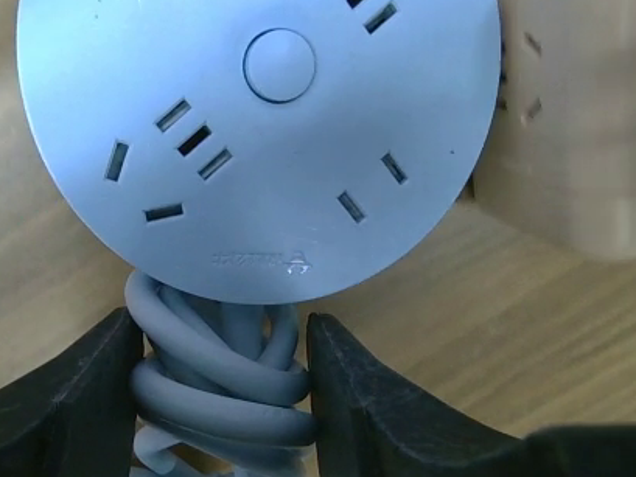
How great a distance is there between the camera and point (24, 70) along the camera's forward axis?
0.359 feet

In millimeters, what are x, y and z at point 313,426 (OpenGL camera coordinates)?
(-1, -41, -131)

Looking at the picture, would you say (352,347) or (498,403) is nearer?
(352,347)

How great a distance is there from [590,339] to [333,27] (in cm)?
13.4

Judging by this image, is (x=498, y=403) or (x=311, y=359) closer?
(x=311, y=359)

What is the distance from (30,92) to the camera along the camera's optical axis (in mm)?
111

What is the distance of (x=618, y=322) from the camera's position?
19.9 cm

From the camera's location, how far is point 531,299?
19.0cm

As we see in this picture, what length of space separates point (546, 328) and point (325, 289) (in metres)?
0.092

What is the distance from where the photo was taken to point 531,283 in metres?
0.189

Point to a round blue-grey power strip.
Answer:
(255, 76)

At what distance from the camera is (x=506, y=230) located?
0.598 ft

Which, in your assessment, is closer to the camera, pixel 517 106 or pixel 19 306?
pixel 517 106

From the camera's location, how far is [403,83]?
12.8 cm

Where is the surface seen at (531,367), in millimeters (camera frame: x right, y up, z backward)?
(66, -41, -197)

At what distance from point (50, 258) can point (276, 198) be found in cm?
6.9

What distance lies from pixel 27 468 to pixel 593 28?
113 millimetres

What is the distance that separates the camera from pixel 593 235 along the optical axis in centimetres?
12.5
